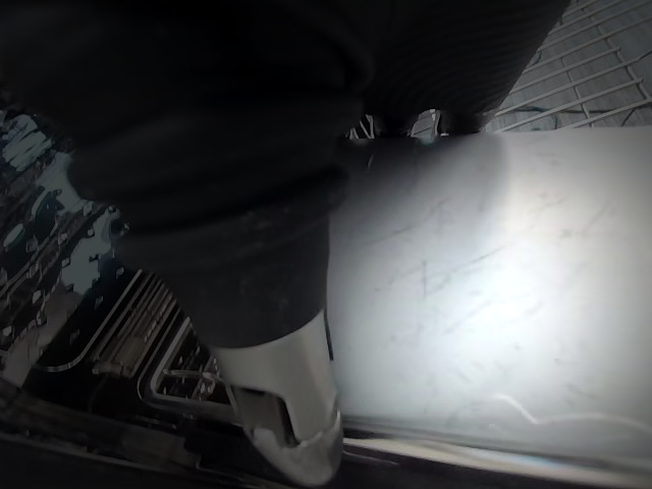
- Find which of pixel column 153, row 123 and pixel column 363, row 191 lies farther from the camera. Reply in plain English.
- Probably pixel column 363, row 191.
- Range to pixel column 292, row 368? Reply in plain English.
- 0.065 m from the camera.
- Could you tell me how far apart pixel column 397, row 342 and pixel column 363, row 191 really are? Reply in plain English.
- 0.048 m or so.
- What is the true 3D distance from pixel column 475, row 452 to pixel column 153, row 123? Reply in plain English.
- 0.093 m or so.
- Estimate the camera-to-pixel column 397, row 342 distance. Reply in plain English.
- Around 0.081 m.
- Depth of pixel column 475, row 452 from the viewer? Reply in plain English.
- That's 0.072 m.
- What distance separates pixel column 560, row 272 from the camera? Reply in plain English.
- About 0.077 m from the camera.
